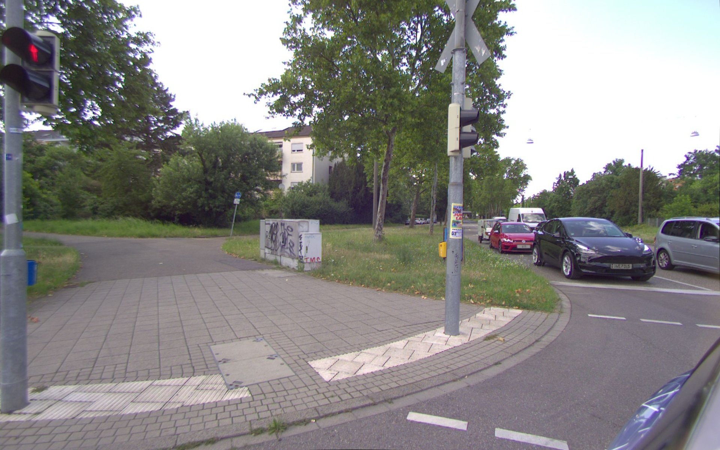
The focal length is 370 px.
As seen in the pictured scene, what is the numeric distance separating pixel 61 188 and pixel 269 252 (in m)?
27.2

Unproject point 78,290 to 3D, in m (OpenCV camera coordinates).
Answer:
(-5.94, 1.43, 8.00)

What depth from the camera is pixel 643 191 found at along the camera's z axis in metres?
52.4

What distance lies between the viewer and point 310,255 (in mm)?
10765

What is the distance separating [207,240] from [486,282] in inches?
695

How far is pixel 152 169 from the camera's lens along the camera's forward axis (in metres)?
38.4

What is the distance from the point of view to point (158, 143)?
39.2 meters

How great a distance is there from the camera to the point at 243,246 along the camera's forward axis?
16.0 metres

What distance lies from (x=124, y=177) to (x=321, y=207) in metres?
20.1

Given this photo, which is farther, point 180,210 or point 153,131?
point 153,131

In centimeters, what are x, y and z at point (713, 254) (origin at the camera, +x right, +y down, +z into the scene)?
(950, 86, 988)

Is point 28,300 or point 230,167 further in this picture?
point 230,167

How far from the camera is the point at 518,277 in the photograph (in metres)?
8.46

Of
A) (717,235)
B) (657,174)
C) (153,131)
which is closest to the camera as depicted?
(717,235)

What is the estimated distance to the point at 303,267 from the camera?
10.7 m

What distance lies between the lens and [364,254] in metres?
13.1

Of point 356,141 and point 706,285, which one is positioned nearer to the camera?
point 706,285

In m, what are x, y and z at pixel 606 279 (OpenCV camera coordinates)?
(6.50, 1.45, 9.63)

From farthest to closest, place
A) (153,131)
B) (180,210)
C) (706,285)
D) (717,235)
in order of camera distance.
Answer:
1. (153,131)
2. (180,210)
3. (717,235)
4. (706,285)

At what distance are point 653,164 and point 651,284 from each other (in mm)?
60980

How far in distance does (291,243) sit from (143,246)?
9.51m

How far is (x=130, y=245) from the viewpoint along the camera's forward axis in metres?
17.1

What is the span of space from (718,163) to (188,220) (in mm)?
72313
